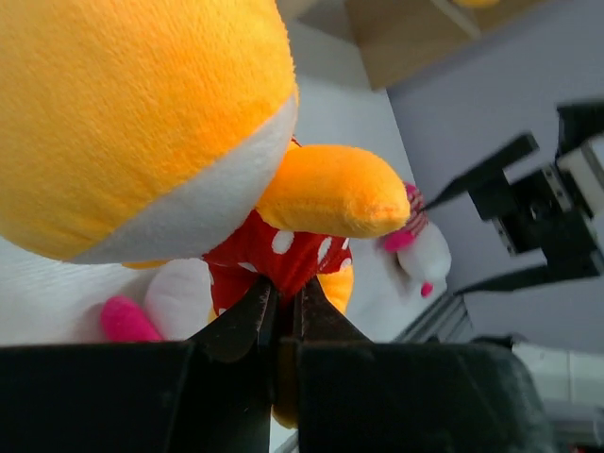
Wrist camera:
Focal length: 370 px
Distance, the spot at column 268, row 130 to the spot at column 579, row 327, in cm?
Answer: 87.3 cm.
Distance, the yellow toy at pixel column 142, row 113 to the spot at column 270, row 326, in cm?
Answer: 5.3 cm.
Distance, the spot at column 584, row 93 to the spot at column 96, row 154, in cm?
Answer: 81.9 cm.
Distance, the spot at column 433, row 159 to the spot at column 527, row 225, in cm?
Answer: 48.5 cm.
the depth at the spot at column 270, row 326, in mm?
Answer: 87 mm.
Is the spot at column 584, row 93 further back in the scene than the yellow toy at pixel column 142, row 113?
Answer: Yes.
